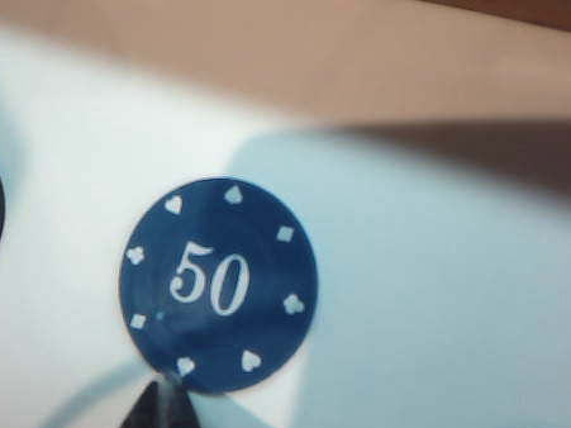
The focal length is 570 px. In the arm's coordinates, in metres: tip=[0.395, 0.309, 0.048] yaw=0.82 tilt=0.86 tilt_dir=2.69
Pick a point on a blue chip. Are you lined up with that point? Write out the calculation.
Blue chip: at (219, 269)
Where the gripper would land if lowered straight down: (193, 377)
Gap right in the picture ~ 0.005 m
Gap up in the picture ~ 0.020 m
Picture right, in the arm's axes = (cos(yaw), sin(yaw)) = (cos(0.82), sin(0.82)) = (0.682, 0.731)
Picture up, in the arm's axes = (-sin(yaw), cos(yaw)) = (-0.731, 0.682)
Move = gap right * picture right + gap up * picture up = 0.005 * (0.682, 0.731) + 0.020 * (-0.731, 0.682) = (-0.011, 0.017) m
New position = tip + move = (0.395, 0.309) + (-0.011, 0.017) = (0.384, 0.326) m
Distance to move = sqrt((-0.011)**2 + 0.017**2) = 0.02025 m
Lined up (within 0.02 m)? 0.02025 >= 0.02, so no
